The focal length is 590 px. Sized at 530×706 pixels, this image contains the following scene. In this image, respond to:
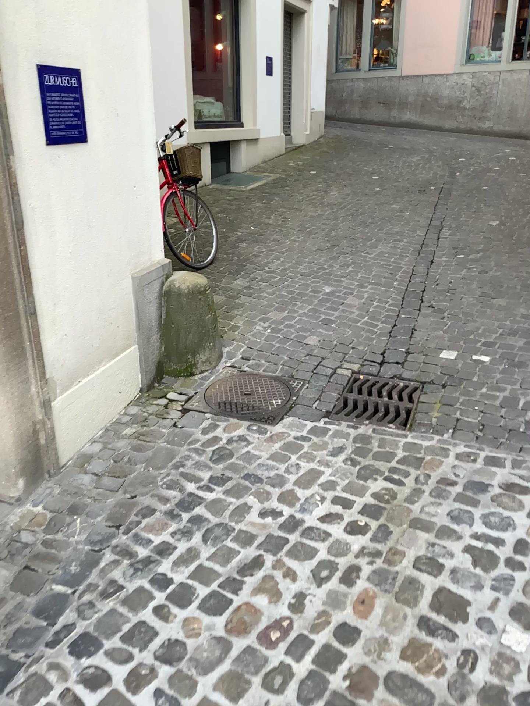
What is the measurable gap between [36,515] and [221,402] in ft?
3.59

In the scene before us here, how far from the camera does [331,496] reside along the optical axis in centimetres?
232

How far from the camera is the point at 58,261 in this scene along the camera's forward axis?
7.75 ft

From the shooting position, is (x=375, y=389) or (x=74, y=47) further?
(x=375, y=389)

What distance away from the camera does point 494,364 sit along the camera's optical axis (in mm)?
3295

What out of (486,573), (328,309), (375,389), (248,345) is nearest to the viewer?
(486,573)

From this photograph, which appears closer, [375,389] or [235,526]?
[235,526]

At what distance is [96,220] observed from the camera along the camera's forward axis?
259 centimetres

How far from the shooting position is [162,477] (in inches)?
97.6

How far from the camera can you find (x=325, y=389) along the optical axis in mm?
3180

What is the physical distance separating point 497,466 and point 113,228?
6.55ft

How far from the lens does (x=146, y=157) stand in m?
3.01

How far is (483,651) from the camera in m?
1.63

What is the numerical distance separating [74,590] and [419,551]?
1.16 meters

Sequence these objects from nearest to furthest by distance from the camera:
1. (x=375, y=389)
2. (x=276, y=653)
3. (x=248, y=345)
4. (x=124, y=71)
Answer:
(x=276, y=653) → (x=124, y=71) → (x=375, y=389) → (x=248, y=345)

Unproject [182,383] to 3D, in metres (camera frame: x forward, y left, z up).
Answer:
(3.25, 0.45, -0.21)

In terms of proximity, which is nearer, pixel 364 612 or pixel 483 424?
pixel 364 612

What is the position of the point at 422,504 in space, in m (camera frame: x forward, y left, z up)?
(2.24, -0.61, -0.61)

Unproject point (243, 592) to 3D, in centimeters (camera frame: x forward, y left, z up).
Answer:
(187, 7, -79)

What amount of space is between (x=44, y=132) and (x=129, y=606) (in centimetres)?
171

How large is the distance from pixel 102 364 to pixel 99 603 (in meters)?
1.18

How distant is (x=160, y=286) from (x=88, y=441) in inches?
36.7

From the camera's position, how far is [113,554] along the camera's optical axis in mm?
2062
